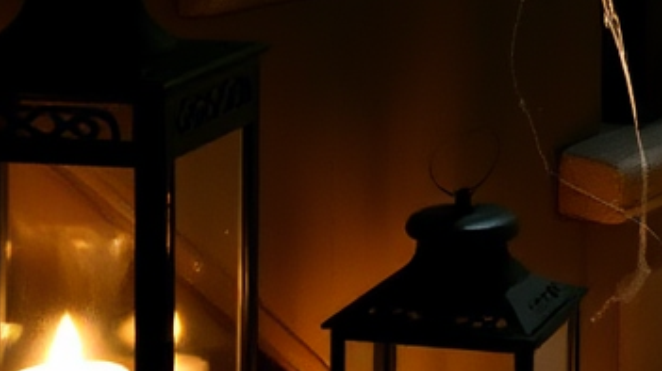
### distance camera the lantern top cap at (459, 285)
It's roughly 129.2 centimeters from the lens.

